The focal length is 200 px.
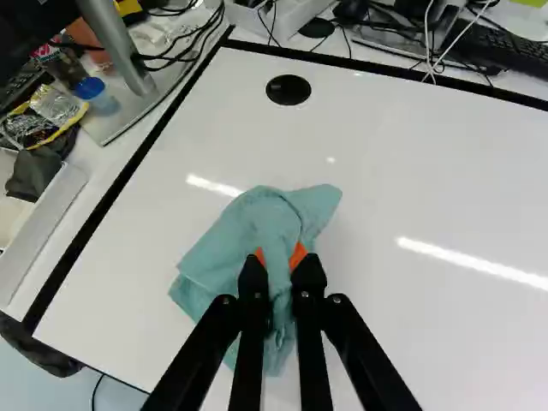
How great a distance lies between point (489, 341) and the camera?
230mm

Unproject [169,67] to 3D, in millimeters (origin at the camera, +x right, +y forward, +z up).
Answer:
(-269, 495, 359)

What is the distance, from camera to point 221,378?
0.708ft

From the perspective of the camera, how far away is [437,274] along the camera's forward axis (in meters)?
0.261

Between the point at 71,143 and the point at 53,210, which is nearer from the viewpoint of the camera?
the point at 53,210

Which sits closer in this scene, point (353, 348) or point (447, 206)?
point (353, 348)

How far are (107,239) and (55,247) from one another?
148 millimetres

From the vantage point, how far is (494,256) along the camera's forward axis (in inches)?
10.55

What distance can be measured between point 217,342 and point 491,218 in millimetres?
390

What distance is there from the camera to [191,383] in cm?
8.7

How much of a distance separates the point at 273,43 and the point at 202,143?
1.014 ft

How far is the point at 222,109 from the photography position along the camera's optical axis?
0.384 metres

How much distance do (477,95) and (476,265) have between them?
0.353m

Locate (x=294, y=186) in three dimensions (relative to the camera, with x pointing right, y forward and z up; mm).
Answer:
(21, 316, 43)

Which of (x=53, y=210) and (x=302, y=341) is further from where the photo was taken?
(x=53, y=210)

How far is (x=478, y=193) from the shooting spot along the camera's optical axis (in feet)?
1.001

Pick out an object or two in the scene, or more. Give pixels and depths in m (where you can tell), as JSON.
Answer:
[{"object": "round black disc", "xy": [288, 90], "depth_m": 0.401}, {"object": "green towel", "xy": [257, 224]}]

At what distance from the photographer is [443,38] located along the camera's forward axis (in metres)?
0.397
